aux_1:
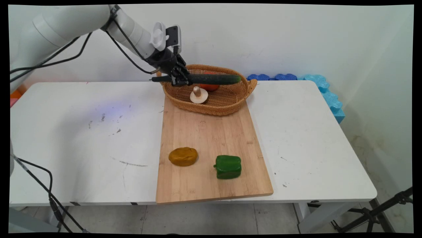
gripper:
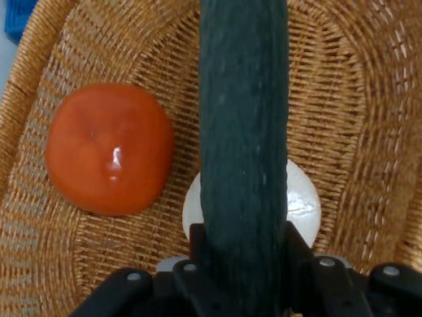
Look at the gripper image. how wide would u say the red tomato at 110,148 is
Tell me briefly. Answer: The red tomato at 110,148 has a width of 8.1 cm.
